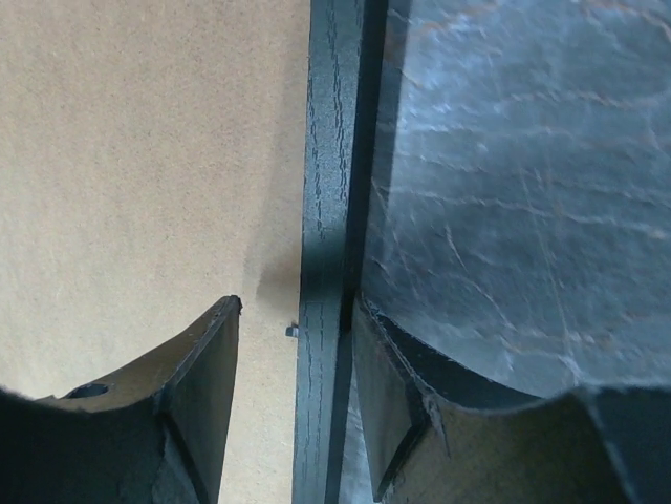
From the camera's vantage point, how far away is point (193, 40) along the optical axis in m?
0.14

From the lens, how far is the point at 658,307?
117 mm

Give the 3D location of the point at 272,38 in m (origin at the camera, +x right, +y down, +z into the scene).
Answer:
(-0.018, -0.061, 0.128)

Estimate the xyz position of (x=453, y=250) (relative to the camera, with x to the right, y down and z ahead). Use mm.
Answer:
(34, 0, 134)

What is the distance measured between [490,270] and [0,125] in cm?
21.4

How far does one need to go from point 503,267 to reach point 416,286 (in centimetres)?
2.6

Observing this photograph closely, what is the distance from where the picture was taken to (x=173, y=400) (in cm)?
6.6

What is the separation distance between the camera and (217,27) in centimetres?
13.3

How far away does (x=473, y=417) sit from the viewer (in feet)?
0.14

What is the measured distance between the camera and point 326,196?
0.14 metres

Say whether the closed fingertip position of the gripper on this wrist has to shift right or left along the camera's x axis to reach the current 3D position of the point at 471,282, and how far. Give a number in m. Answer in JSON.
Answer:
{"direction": "right", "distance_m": 0.053}

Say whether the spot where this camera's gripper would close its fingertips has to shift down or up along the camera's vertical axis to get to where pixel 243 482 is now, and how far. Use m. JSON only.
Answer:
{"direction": "down", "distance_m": 0.094}

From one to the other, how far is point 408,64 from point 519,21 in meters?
0.03

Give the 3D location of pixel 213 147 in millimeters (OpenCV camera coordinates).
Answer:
(-41, -35, 149)

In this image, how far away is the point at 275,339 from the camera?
171 millimetres

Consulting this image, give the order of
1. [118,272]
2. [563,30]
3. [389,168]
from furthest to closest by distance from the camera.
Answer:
[118,272] → [389,168] → [563,30]

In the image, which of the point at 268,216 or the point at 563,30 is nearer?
the point at 563,30

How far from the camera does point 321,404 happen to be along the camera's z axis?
170mm

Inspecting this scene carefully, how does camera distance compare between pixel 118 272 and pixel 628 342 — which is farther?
pixel 118 272

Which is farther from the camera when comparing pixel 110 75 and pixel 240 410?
pixel 240 410

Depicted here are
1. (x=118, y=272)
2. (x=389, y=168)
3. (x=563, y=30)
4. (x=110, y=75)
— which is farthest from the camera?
(x=118, y=272)

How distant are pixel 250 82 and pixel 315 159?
0.102 ft

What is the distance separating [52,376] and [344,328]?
8.09 inches

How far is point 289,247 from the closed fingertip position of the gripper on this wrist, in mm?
19

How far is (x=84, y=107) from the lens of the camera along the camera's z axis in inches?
6.55

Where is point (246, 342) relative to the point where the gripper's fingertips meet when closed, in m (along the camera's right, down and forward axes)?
(-0.021, 0.019, 0.029)

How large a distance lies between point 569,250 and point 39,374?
0.29m
